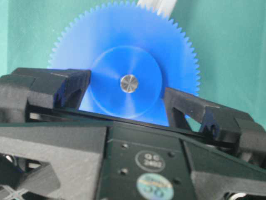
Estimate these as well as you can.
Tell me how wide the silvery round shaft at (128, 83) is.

1.2 centimetres

